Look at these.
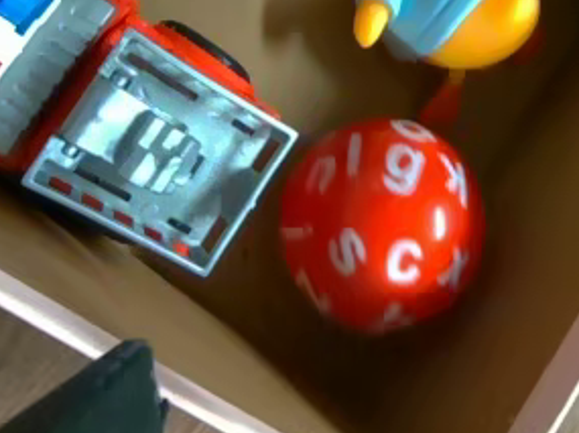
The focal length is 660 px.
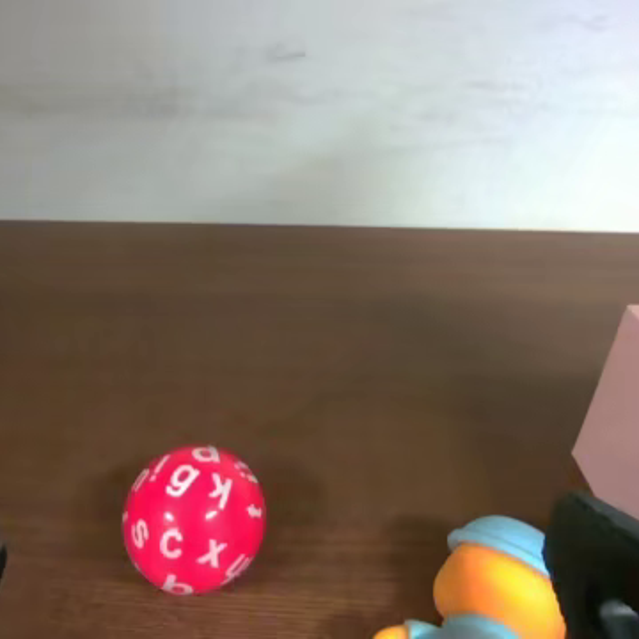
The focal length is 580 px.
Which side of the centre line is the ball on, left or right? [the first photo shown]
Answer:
right
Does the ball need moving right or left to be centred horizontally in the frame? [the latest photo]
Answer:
right
